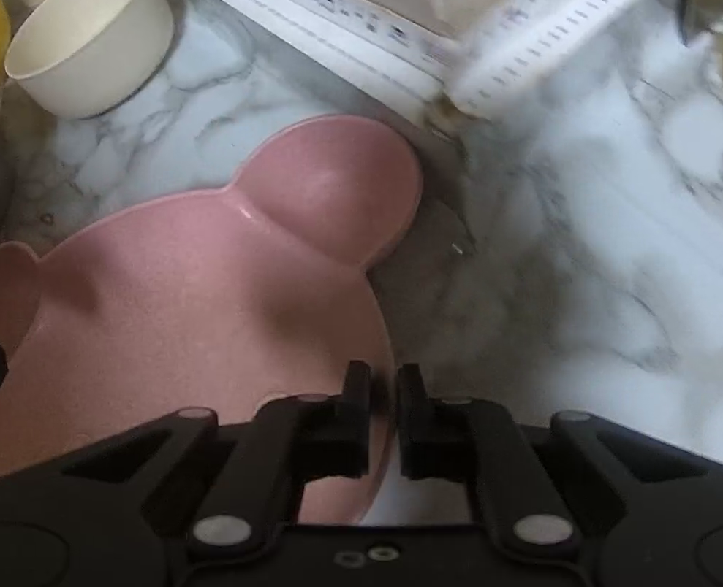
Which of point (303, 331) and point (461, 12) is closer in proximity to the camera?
point (461, 12)

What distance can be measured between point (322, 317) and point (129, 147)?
0.575ft

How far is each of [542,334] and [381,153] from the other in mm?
82

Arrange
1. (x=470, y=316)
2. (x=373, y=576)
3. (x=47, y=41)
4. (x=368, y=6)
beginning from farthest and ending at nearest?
(x=47, y=41) → (x=470, y=316) → (x=368, y=6) → (x=373, y=576)

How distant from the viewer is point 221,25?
0.923ft

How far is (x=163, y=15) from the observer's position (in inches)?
10.97

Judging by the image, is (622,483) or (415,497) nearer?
(622,483)

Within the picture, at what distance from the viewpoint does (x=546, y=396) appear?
173 mm

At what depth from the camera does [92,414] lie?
0.19m

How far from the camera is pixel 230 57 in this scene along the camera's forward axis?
0.28 m

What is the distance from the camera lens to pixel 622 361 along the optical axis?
0.557ft

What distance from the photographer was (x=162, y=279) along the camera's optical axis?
20.1 centimetres

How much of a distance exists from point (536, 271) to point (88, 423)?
0.591ft

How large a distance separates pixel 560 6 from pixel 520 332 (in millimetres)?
115

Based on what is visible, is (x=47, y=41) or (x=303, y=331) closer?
(x=303, y=331)

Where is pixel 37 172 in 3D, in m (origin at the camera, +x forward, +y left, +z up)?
(0.295, 0.206, 0.072)

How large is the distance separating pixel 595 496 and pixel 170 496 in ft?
0.20

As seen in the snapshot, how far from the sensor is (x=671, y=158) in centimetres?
19.2

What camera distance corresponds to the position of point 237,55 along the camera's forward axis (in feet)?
0.92

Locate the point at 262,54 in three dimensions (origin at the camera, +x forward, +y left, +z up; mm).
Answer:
(261, 52, 123)

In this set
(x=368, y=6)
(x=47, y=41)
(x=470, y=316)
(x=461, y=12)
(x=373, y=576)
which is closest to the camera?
(x=373, y=576)

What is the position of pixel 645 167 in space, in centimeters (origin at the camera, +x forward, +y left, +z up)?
(19.4, -11.4, 4.9)
